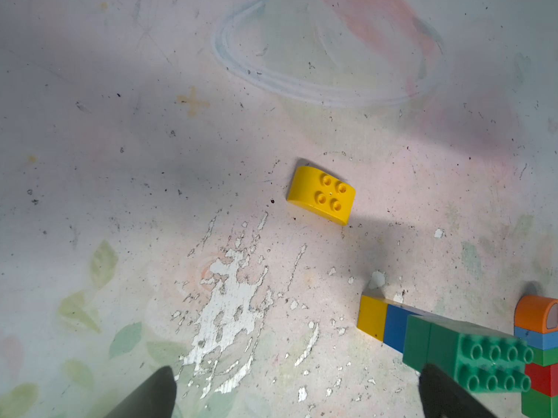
(1) Is the spot at (384, 149) in excess of 10 centimeters from the lens? Return a boolean.
Solution: true
(2) What's the range from the camera to the spot at (205, 146)? Report lengths in centimetres. A rough figure will do.
Solution: I'd estimate 21 centimeters.
(3) At what distance from the camera does the spot at (245, 50) appear? Report lengths in centimetres. A rough figure will do.
Solution: It's about 23 centimeters away.
(4) What's the depth to the spot at (381, 143)? Report lengths in centimetres. A rough figure will do.
Solution: It's about 26 centimeters away.
(5) What distance separates the spot at (143, 263) from the camera? Report lengths in centimetres. A rough figure will do.
Solution: I'd estimate 19 centimeters.
